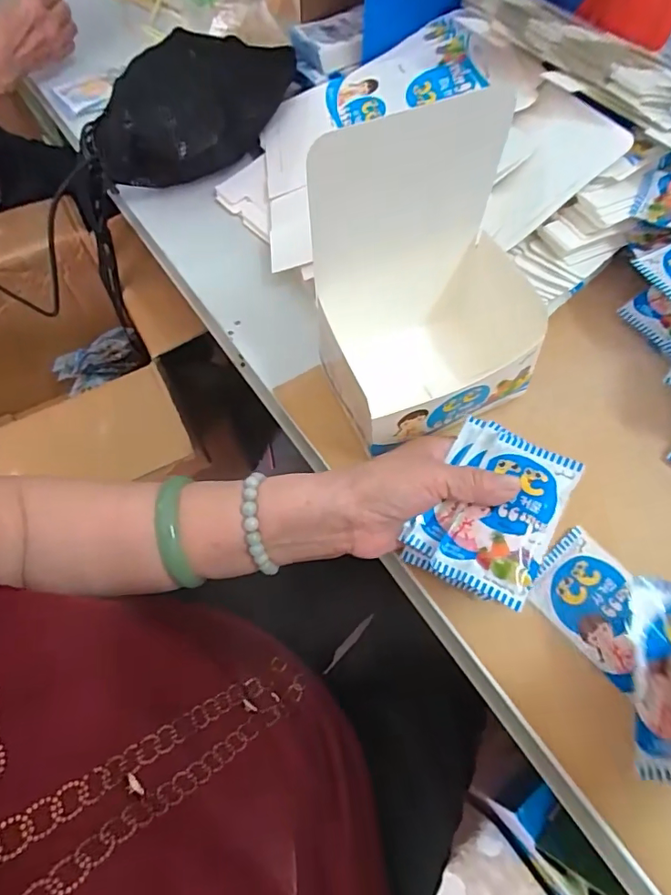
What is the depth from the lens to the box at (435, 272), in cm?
36.8
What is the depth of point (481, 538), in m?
0.319
